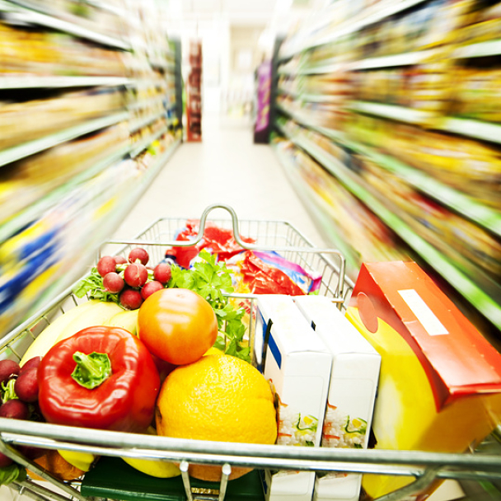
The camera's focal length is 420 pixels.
The plastic wrapped package near column 208, row 243 and the orange near column 217, row 407: which one is nearer to the camera?
the orange
width of the orange near column 217, row 407?
82 millimeters
Width of the red bell pepper near column 99, row 381 please.
84 millimeters
Seen from the camera, which is farther off, the red bell pepper near column 99, row 381 or the banana near column 71, row 325?
the banana
